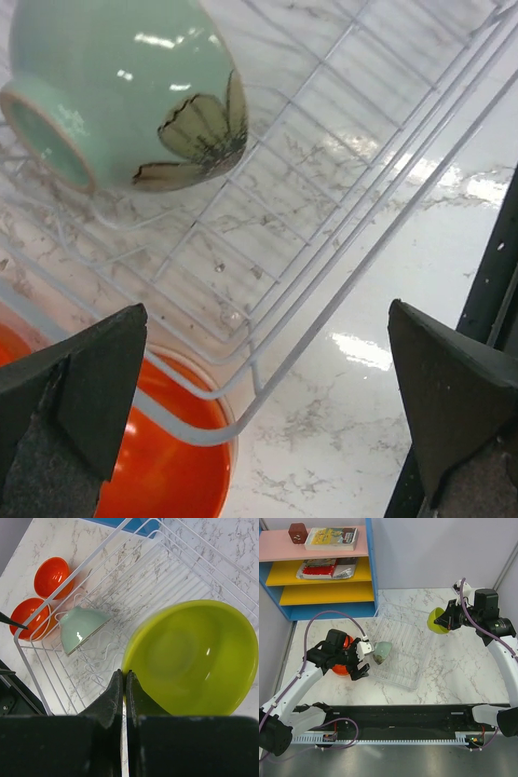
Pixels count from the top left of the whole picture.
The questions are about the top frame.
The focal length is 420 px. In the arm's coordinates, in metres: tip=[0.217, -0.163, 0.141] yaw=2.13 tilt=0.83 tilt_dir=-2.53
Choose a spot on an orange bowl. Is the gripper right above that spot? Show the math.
Orange bowl: pixel (162, 469)
Going straight down, the gripper lands at: (279, 279)
Offset right in the image ≈ -0.069 m
Offset up in the image ≈ -0.110 m
Image right, in the arm's axes = (cos(yaw), sin(yaw)) = (cos(2.13), sin(2.13)) = (-0.531, 0.848)
Image up, in the arm's axes = (-sin(yaw), cos(yaw)) = (-0.848, -0.531)
Move = offset right × image right + offset up × image up = -0.069 × (-0.531, 0.848) + (-0.110) × (-0.848, -0.531) = (0.130, 0.000) m
New position = tip + move = (0.217, -0.163) + (0.130, 0.000) = (0.347, -0.163) m
Length of the move = √(0.130² + 0.000²) = 0.130 m
Lined up (within 0.02 m)? 0.130 ≥ 0.02, so no
